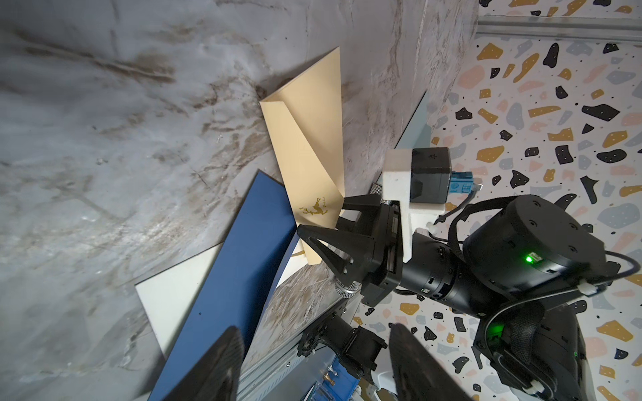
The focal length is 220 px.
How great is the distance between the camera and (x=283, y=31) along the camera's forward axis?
16.1cm

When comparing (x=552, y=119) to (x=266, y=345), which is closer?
(x=266, y=345)

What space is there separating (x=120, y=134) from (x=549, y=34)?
82.8cm

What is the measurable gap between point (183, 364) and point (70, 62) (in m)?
0.228

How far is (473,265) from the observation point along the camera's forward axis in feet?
0.643

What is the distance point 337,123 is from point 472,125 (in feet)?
1.853

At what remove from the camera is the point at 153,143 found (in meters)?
0.128

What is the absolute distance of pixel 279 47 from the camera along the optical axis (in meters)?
0.164

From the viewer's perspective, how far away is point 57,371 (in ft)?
0.452

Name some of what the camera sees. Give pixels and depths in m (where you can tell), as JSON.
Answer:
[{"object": "tan envelope", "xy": [309, 139]}, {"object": "cream sheet", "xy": [174, 291], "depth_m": 0.180}, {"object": "blue envelope", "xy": [226, 295], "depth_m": 0.222}]

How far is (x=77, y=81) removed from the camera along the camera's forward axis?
0.097m

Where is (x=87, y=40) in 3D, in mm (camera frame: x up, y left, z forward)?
(67, 97, 95)

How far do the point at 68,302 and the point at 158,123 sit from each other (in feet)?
0.356

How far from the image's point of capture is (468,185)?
154 mm

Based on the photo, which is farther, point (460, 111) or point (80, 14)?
point (460, 111)

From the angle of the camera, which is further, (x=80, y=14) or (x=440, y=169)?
(x=440, y=169)

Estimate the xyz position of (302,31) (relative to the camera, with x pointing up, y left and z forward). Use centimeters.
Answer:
(12.9, 1.1, 17.4)

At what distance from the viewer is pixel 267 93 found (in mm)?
173
